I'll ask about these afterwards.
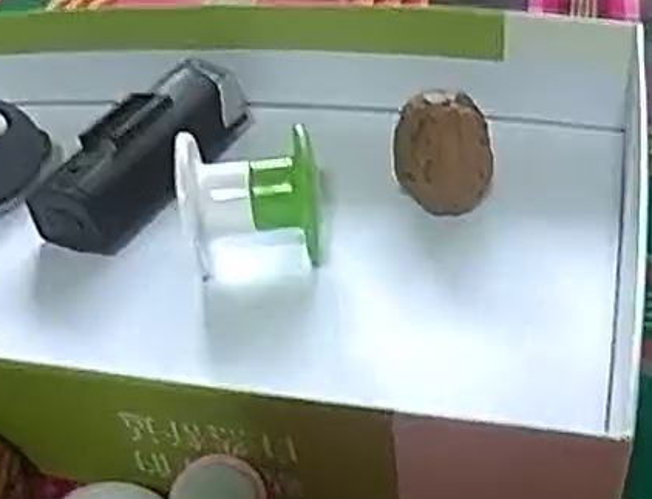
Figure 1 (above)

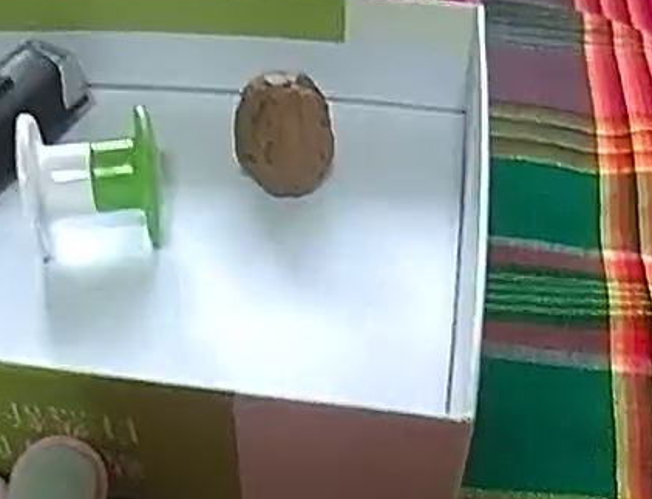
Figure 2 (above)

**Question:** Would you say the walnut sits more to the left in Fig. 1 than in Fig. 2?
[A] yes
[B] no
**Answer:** B

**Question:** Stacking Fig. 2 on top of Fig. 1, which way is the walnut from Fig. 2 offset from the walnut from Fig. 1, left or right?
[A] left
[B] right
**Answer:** A

